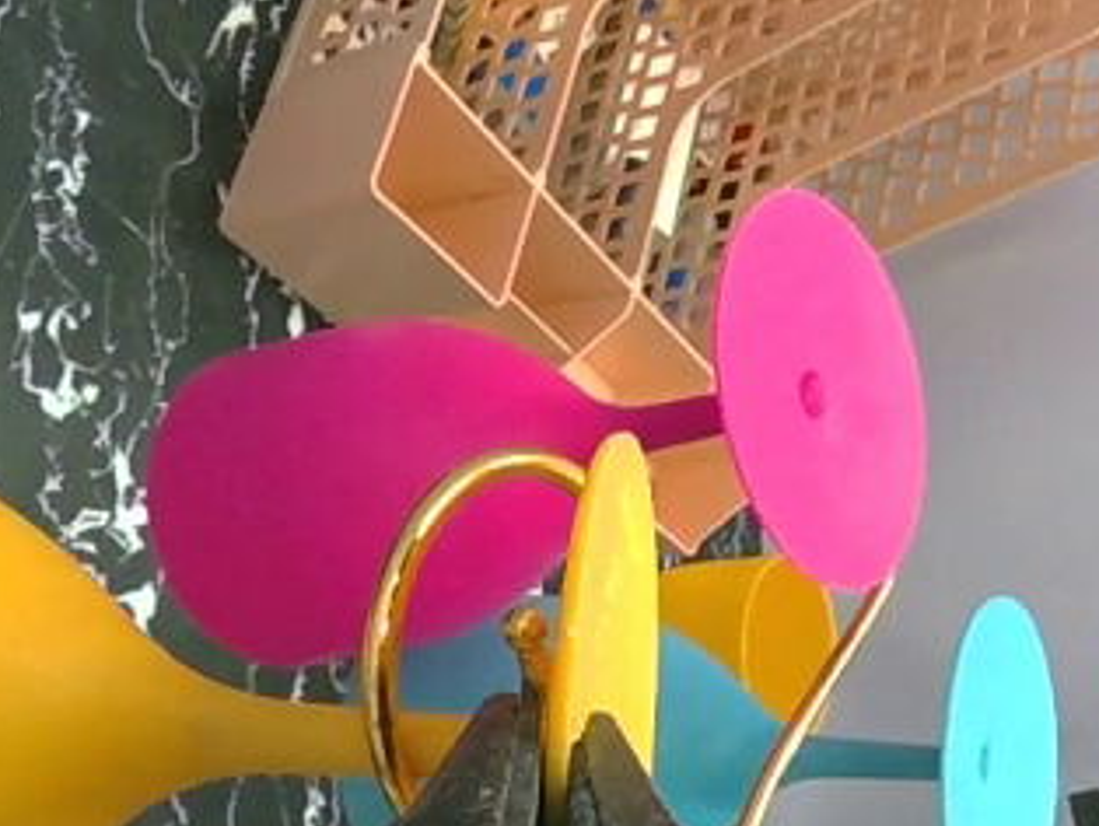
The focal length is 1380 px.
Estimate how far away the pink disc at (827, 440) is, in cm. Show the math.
Real span ≈ 7.3 cm
Edges: (791, 189), (848, 587)
Span in pixels = √((848 - 791)² + (587 - 189)²) = 402 px
Distance = focal length × real span / span in pixels = 1380 × 7.3 / 402 = 25.1 cm
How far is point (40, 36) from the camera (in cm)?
49.3
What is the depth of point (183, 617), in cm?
53.8
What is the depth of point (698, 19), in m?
0.705
